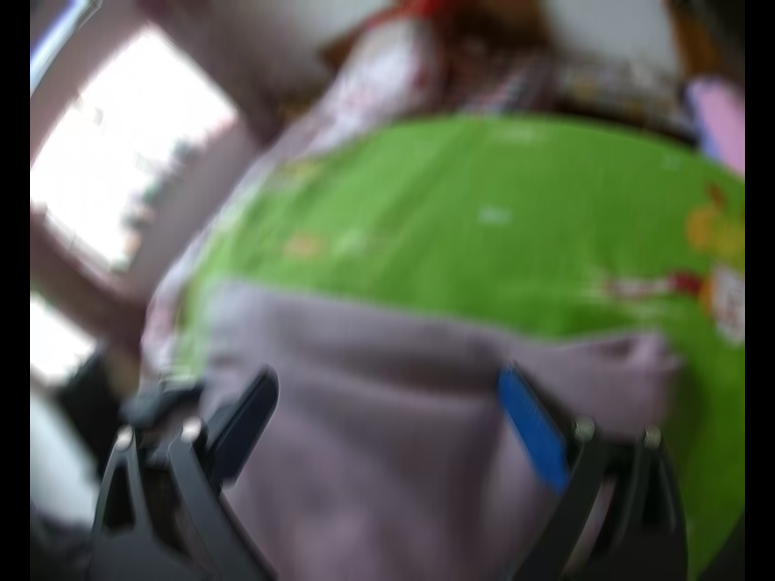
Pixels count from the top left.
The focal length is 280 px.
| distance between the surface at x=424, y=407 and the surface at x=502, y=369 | 0.037 m |
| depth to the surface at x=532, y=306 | 0.131 m |
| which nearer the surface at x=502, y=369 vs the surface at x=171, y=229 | the surface at x=502, y=369 |
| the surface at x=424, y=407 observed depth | 0.111 m |
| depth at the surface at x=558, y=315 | 0.121 m |
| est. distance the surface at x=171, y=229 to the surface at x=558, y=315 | 2.229 m |
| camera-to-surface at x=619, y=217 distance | 0.123 m |
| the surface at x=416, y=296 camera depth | 0.176 m |
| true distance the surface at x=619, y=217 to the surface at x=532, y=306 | 0.089 m |
